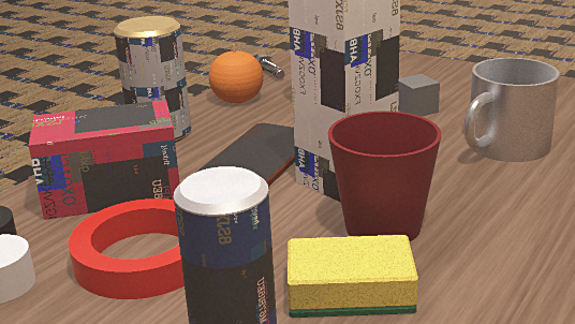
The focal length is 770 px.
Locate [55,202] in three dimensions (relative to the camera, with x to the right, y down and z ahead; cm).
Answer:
(-20.0, 3.5, 67.4)

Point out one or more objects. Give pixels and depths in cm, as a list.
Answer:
- box (103, 157): 66.7 cm
- can (155, 67): 76.9 cm
- mug (512, 108): 71.7 cm
- sponge (351, 276): 52.7 cm

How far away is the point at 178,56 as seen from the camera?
0.784 metres

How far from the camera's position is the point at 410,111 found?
84.5 centimetres

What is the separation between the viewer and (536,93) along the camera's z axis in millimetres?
710

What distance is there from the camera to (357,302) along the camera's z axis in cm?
53.1

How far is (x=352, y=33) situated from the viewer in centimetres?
61.5

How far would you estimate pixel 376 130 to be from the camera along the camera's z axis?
0.646 m

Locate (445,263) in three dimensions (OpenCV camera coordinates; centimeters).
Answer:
(12.1, 7.8, 59.0)

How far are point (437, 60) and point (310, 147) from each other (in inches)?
15.49

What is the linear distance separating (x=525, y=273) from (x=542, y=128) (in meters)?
0.205

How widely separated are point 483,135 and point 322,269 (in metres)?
0.285

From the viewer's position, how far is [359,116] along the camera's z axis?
63.9 cm

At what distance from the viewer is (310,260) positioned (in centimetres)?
54.8

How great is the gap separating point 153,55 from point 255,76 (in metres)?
0.153
